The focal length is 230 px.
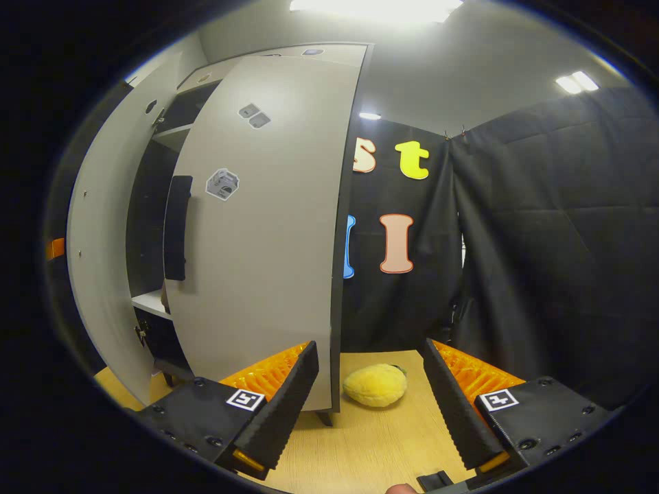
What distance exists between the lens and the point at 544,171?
18.17 inches

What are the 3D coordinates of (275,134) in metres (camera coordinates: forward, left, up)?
(0.252, 0.080, 0.168)

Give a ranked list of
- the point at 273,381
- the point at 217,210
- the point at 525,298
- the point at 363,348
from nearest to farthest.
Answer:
the point at 273,381 < the point at 217,210 < the point at 525,298 < the point at 363,348

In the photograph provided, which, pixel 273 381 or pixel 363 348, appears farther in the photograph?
pixel 363 348

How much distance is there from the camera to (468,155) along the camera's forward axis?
35.44 inches

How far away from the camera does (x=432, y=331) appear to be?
0.922 meters

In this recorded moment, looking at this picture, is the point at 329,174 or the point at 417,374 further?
the point at 417,374

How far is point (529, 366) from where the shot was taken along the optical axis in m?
0.424

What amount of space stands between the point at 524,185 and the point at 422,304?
0.772m

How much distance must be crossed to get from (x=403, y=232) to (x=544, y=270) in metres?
0.653

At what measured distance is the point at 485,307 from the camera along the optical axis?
72.9 centimetres

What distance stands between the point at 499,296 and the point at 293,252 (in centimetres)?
85.5

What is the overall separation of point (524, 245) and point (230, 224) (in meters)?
0.896

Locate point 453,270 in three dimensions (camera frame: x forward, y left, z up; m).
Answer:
(0.936, -0.597, -0.131)

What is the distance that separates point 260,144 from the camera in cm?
24.7

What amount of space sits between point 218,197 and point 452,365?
28.8 centimetres

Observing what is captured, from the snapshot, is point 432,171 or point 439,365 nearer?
point 439,365

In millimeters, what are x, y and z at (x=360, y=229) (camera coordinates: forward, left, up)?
(967, -135, 89)

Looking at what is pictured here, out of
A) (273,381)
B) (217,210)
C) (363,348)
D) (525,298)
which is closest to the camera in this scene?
(273,381)

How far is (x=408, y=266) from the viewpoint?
3.164 ft

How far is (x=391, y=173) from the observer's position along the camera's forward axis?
3.345ft

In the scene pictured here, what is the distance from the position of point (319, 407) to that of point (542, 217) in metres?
0.911

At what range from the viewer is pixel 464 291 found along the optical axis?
89.1 cm
